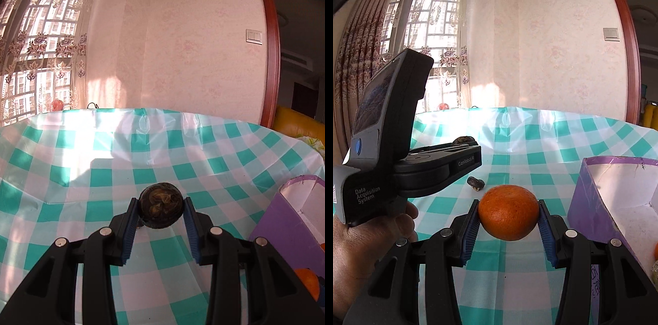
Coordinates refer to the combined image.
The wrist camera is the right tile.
Along the camera's viewing axis, the surface at (478, 276) is 17 centimetres out.
Ranking the surface at (532, 154) and the purple box near (590, 200) by depth, the farther comes out as the surface at (532, 154).
The depth at the surface at (515, 275) is 16 centimetres.
Along the camera's viewing axis, the surface at (523, 137) is 54 centimetres out.
From where the picture was taken, the surface at (444, 270) is about 5 centimetres away.
